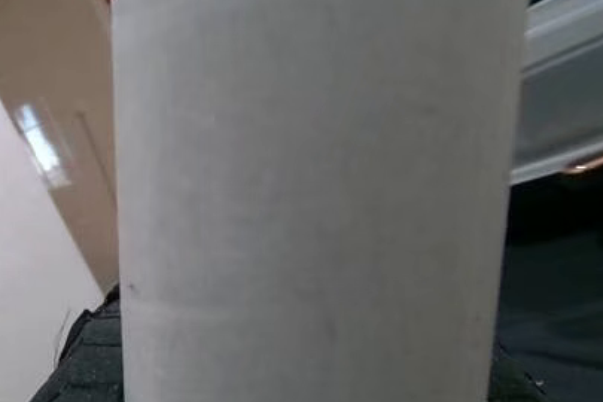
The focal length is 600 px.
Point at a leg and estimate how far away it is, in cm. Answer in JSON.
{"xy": [319, 240], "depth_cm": 5.2}
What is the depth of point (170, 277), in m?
0.06
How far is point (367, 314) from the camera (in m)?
0.05
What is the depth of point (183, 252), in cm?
5.5
